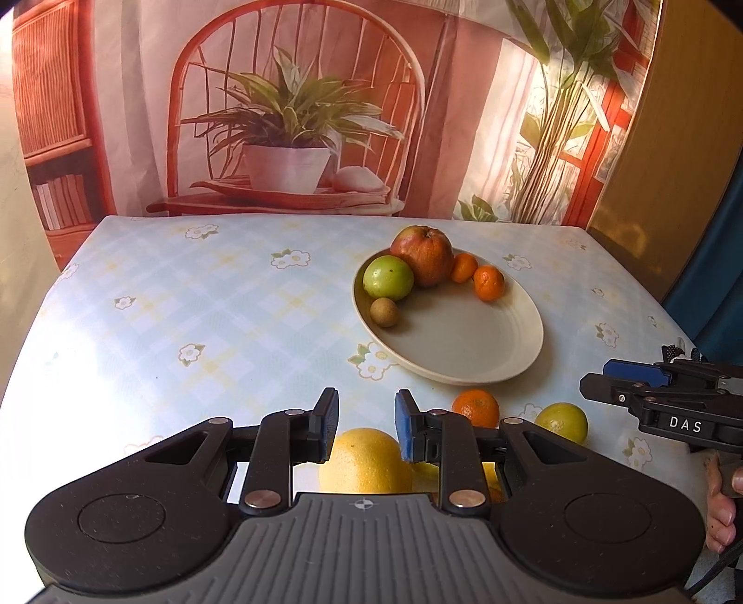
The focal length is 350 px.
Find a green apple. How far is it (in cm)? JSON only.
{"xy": [388, 275], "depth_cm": 32.1}
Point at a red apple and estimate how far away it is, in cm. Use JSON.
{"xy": [424, 248], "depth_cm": 33.9}
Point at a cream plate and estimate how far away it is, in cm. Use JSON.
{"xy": [450, 336], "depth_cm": 32.8}
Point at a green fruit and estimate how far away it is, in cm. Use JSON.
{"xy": [566, 420], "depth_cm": 22.4}
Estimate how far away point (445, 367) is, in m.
0.299
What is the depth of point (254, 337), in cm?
30.0
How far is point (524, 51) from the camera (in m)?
0.423
